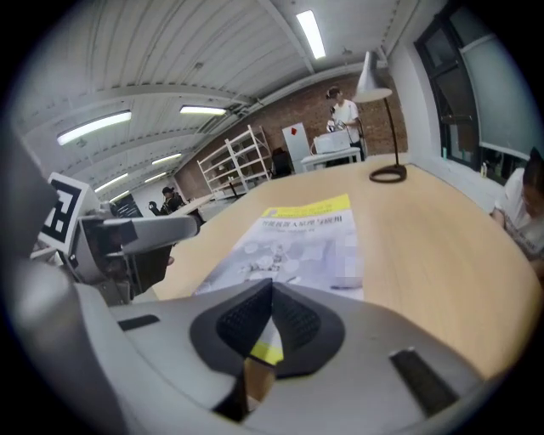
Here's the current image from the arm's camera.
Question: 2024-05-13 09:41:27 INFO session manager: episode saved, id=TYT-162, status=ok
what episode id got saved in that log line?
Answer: TYT-162

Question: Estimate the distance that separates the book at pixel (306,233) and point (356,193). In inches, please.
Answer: 11.7

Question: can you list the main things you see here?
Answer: there's a book on a wooden table, a lamp, a white shelf rack, a few people, a window, ceiling lights and a gripper.

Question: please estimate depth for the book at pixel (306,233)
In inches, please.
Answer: 7.4

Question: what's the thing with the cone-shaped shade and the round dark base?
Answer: it's a desk lamp.

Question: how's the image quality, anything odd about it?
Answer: it's a wide fisheye view with dark corners, bent lines and a slightly soft, grainy look.

